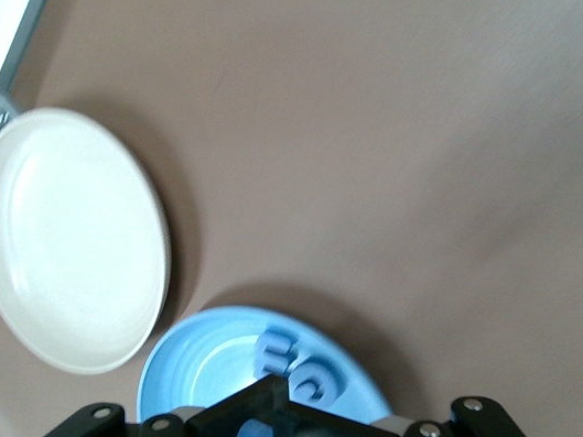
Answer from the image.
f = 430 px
Using depth, how far is the spot at pixel (292, 1) from the spot at pixel (83, 309)? No need to be exact.

282 millimetres

From the camera, how far is the spot at pixel (44, 219)? No need to be exact.

355 millimetres

I need the actual distance from the spot at pixel (44, 219) to the spot at pixel (302, 86), not the on-screen one. No need to be exact.

245 millimetres

Check whether the distance from the camera to the spot at pixel (83, 309) is below 700 millimetres.

yes

Depth to the spot at pixel (292, 1), please. No need to be exact.

248 millimetres

